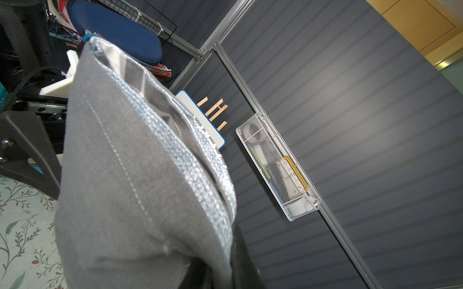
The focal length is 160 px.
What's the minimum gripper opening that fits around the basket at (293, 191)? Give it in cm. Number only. 15.0
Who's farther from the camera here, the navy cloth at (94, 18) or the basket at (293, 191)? basket
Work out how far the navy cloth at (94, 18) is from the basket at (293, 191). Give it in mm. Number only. 751
